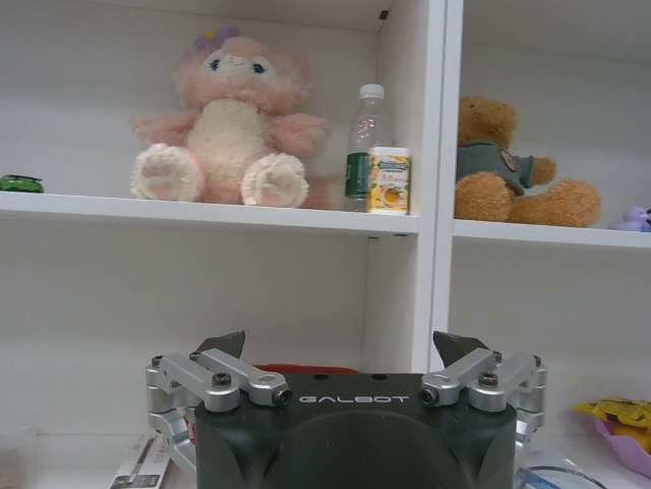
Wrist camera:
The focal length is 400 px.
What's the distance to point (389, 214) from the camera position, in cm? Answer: about 45.1 centimetres
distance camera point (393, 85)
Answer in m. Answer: about 0.549 metres
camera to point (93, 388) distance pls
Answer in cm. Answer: about 61.4 centimetres
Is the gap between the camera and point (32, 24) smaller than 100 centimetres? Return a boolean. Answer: true
